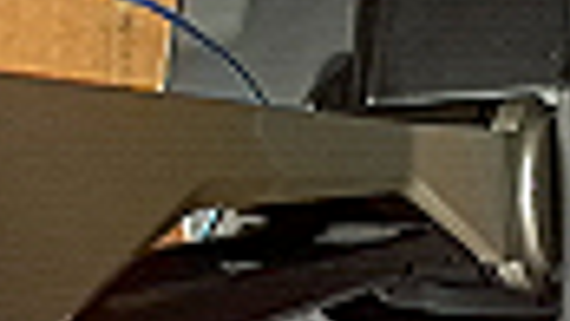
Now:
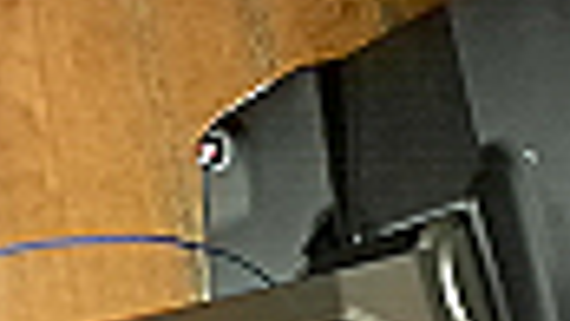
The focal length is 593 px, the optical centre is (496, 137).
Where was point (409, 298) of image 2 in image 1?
[482, 188]
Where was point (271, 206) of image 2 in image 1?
[270, 33]
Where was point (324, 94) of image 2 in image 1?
out of view
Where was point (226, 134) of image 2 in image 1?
out of view
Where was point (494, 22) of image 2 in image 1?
out of view
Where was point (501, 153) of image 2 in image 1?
out of view
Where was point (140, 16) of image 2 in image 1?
out of view
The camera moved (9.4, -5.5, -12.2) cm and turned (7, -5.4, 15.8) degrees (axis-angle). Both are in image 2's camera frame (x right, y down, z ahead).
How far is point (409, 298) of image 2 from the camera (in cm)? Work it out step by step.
Same point in image 1: (482, 188)
Lens distortion: small
Without the rotation = (482, 188) rotated by (-7, 5.4, -15.8) degrees = (562, 256)
Disparity in x = 562 - 409 = 153 px
Pixels from centre = 562 - 496 = 66 px
Depth = (focal length * move right - pixels from centre * move ahead) / disparity = (593 * 9.4 - 66 * (-12.2)) / 153 = (5574.2 - (-805.2)) / 153 = 6379.4 / 153 = 41.7 cm
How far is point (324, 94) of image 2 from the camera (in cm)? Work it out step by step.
Same point in image 1: out of view, so can't triangulate
Depth ~ 67.7 cm
